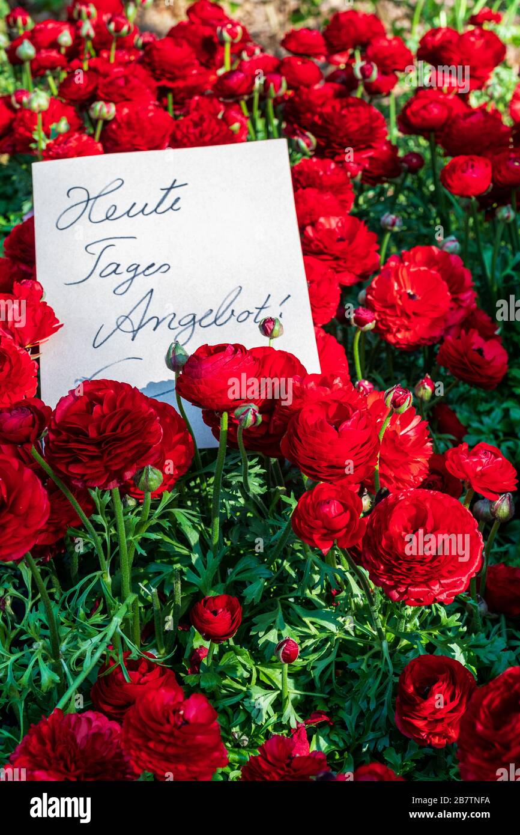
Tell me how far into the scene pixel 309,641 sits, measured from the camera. approximately 86.4 centimetres
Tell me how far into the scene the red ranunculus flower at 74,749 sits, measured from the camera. approximately 70.8 centimetres
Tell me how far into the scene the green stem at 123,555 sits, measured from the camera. approximately 81.0 centimetres
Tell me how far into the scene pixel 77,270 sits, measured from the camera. approximately 102.5 centimetres
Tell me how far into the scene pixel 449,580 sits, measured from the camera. approximately 77.1 centimetres
